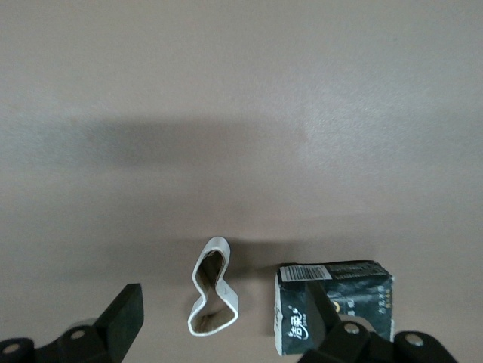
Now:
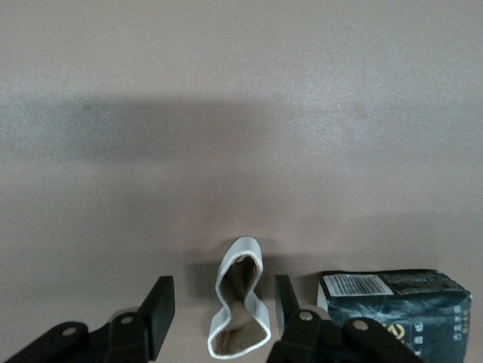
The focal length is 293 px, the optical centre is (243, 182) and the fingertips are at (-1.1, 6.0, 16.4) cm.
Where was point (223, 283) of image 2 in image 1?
[199, 273]
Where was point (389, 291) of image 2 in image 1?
[328, 276]
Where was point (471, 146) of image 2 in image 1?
[391, 160]
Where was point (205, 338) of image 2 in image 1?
[187, 317]
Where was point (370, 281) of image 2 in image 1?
[316, 270]
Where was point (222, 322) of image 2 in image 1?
[199, 305]
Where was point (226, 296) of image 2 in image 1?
[201, 283]
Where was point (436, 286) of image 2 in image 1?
[367, 272]
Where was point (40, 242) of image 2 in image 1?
[61, 235]
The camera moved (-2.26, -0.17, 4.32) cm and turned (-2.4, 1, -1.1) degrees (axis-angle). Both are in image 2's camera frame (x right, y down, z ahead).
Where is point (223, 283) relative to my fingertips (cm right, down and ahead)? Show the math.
In image 1: (199, 273)
Lens distortion: small
Without the rotation = (199, 273) rotated by (2.4, -1, 1.1) degrees = (193, 259)
Disparity in x = 193 - 223 = -30 px
Pixels from centre = 193 - 243 = -50 px
Depth = (focal length × move right - pixels from centre × move ahead) / disparity = (293 × (-2.26) - (-50) × 4.32) / (-30) = (-662.18 - (-216)) / (-30) = -446.18 / (-30) = 14.9 cm
Right of the camera = (x - centre x) × depth / focal length = (223 - 243) × 14.9 / 293 = -1.0 cm
Down from the camera = (y - centre y) × depth / focal length = (283 - 182) × 14.9 / 293 = 5.1 cm
From the fingertips = (right, down, depth) - fingertips = (-1.0, 5.1, 14.9) - (-1.1, 6.0, 16.4) = (0.1, -0.9, -1.5) cm
If I closed now, would that point be between the fingertips? maybe
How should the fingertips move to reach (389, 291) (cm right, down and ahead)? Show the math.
In image 1: (328, 276)
Lens distortion: small
Without the rotation = (328, 276) rotated by (2.4, -1, 1.1) degrees = (320, 264)
Disparity in x = 320 - 389 = -69 px
Pixels from centre = 320 - 243 = 77 px
Depth = (focal length × move right - pixels from centre × move ahead) / disparity = (293 × (-2.26) - 77 × 4.32) / (-69) = (-662.18 - 332.64) / (-69) = -994.82 / (-69) = 14.4 cm
Right of the camera = (x - centre x) × depth / focal length = (389 - 243) × 14.4 / 293 = 7.2 cm
Down from the camera = (y - centre y) × depth / focal length = (291 - 182) × 14.4 / 293 = 5.4 cm
From the fingertips = (right, down, depth) - fingertips = (7.2, 5.4, 14.4) - (-1.1, 6.0, 16.4) = (8.3, -0.6, -2.0) cm
If I closed now, would that point be between the fingertips? no
